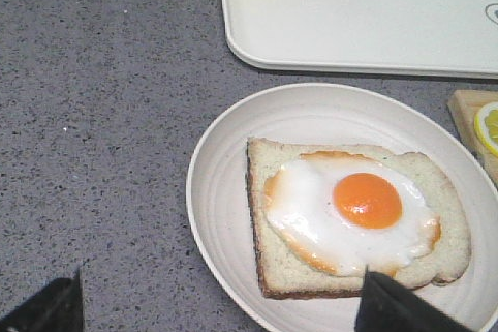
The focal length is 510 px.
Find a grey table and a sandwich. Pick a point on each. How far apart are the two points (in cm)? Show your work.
Grey table: pixel (40, 119), depth ≈ 34.5 cm
Sandwich: pixel (355, 218), depth ≈ 29.8 cm
Gap across the image ≈ 21.1 cm
Depth gap = 34.5 - 29.8 = 4.7 cm
Distance = √(gap across the image² + depth gap²) = √(21.1² + 4.7²) = 21.6 cm
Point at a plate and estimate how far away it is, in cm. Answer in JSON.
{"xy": [227, 212], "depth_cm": 31.7}
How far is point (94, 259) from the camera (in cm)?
29.1
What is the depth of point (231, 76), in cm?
39.3
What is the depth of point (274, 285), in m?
0.278
